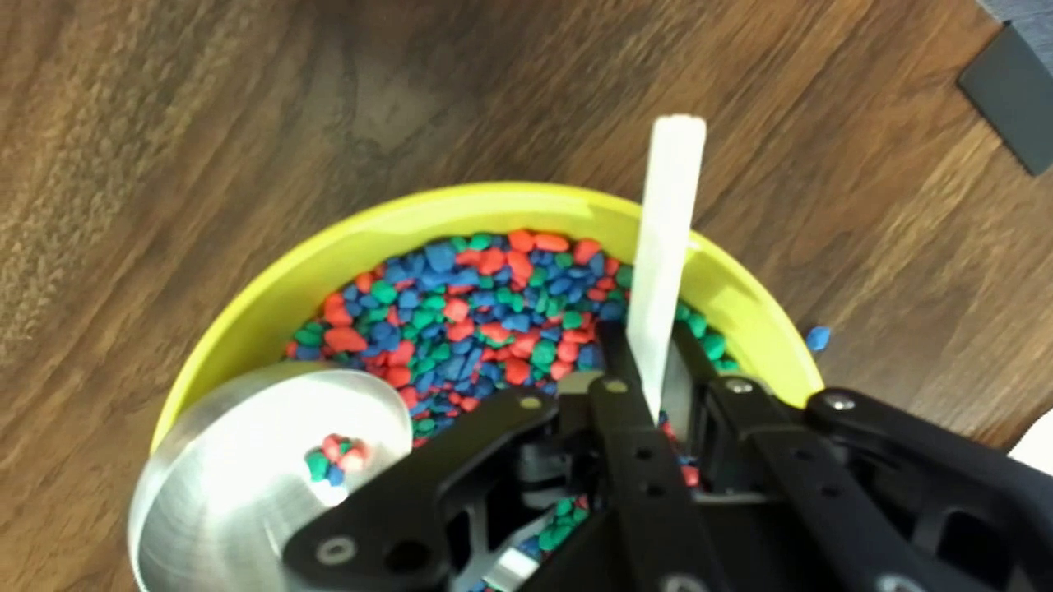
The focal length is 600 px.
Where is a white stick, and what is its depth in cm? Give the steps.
Pixel: (678, 134)
Endpoints: (634, 263), (681, 270)
Span in the image = √((681 - 634)² + (270 - 263)²) = 48 px
Real span ≈ 1.1 cm
Depth = focal length · real span / span in the image = 600 · 1.1 / 48 = 13.8 cm
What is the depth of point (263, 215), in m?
0.20
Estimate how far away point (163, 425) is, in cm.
13.8
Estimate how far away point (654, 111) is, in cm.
20.1
